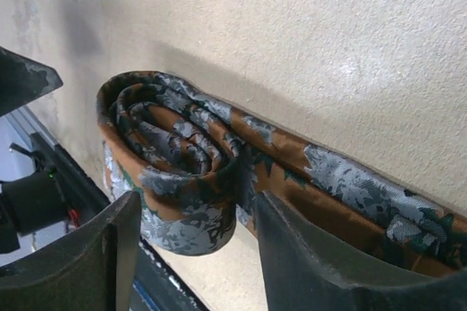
How close are the fingertips to the fabric near <196, 154>, distance-wise, in cm? A rough figure will do. Return JSON. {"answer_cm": 3}
